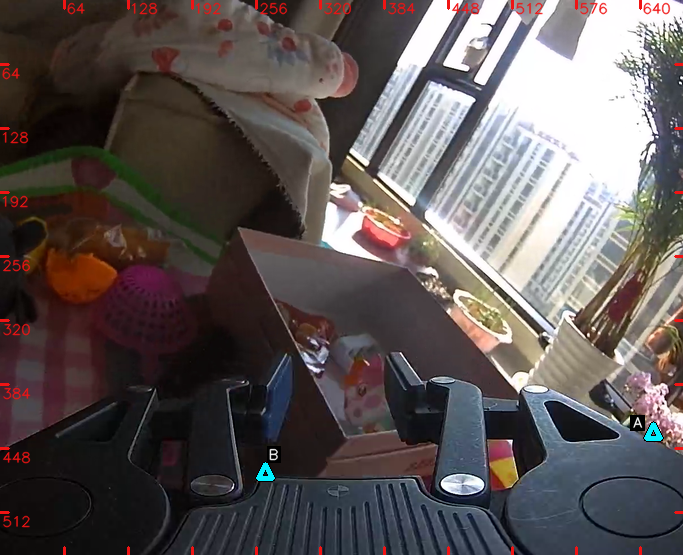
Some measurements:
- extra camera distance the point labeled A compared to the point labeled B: 881 mm
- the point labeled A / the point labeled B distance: 1492 mm
